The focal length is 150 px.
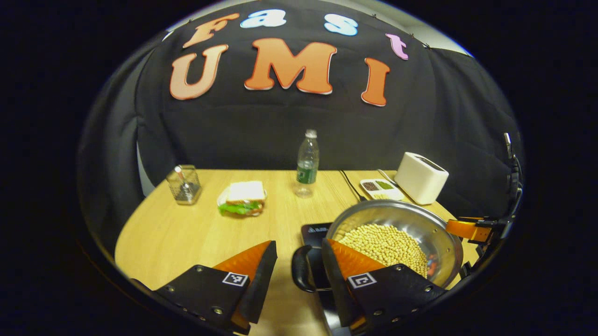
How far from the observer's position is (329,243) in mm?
131

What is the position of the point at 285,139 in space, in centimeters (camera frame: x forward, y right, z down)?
(62.9, -6.3, -15.2)

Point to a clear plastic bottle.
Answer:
(307, 163)

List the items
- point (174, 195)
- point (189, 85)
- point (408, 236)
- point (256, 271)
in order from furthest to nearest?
point (189, 85) → point (174, 195) → point (408, 236) → point (256, 271)

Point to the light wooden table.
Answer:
(178, 234)

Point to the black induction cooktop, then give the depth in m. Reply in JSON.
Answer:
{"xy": [314, 230], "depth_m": 0.269}

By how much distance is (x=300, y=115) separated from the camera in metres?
0.572

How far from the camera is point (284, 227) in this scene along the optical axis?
33.6 centimetres

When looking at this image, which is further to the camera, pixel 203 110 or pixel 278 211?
pixel 203 110

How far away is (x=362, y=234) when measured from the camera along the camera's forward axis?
21.9cm

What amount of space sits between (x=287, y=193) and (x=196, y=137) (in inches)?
20.54

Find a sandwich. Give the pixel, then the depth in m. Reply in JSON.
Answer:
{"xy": [242, 198], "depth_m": 0.362}

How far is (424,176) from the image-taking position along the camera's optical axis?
379 mm

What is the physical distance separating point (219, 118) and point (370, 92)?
68.7cm

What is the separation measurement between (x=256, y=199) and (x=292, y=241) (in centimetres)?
15.2

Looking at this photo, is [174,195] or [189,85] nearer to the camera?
[174,195]

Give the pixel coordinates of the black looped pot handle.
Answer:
[302,274]

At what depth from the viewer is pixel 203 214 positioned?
33.3cm

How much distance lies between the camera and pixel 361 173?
24.01 inches

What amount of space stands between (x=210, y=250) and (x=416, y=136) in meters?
1.079

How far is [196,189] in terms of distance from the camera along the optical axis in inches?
15.49

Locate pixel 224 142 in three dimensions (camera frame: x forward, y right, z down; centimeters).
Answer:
(59.2, -33.2, -14.2)
